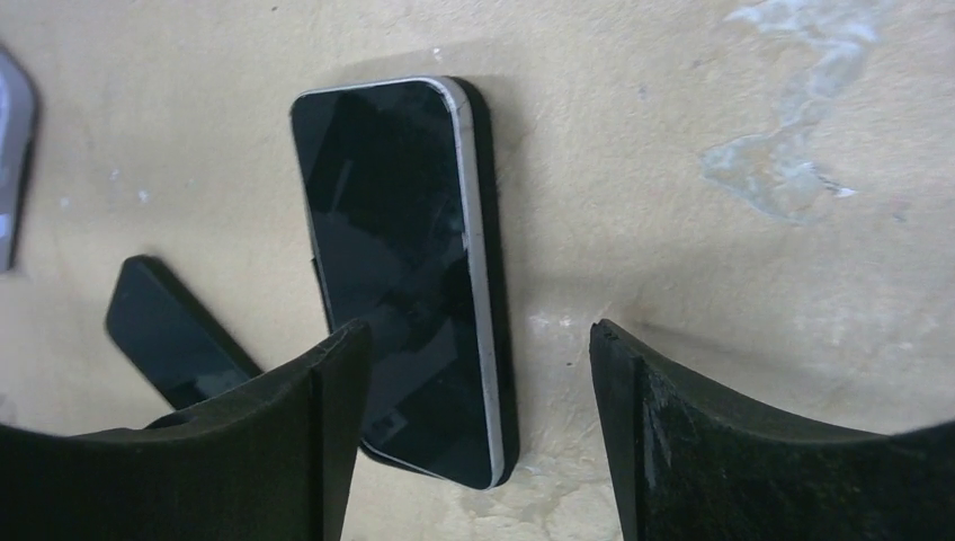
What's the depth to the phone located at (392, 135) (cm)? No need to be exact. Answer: roughly 15cm
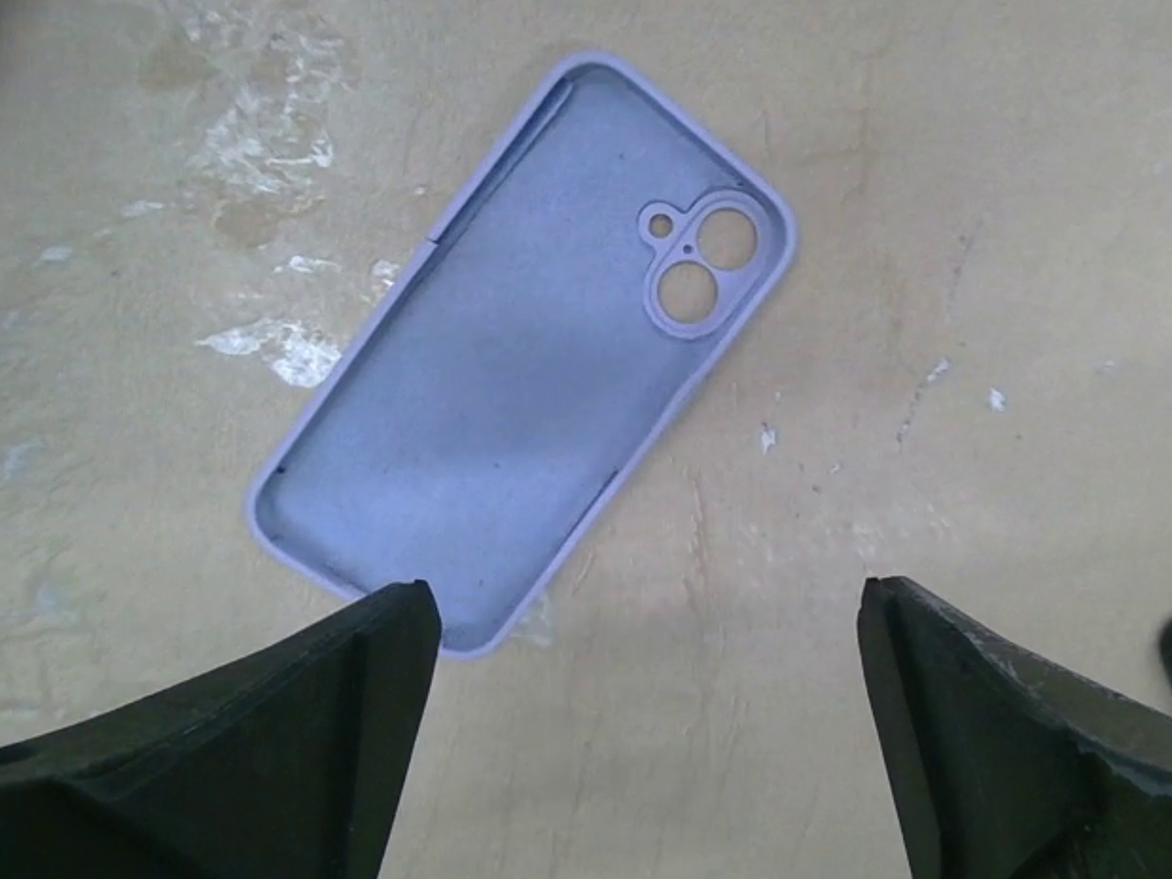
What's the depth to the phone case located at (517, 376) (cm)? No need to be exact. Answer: roughly 21cm
